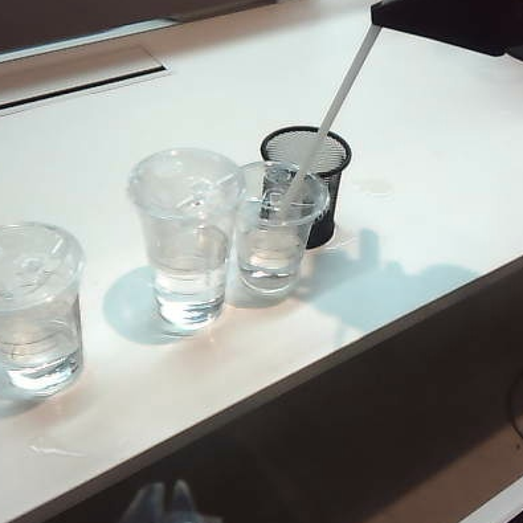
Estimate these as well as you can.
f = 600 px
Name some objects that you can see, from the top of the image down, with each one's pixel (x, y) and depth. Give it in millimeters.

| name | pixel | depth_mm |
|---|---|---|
| black mesh pen holder | [286, 144] | 630 |
| clear plastic cup | [187, 200] | 473 |
| clear plastic cup | [272, 235] | 529 |

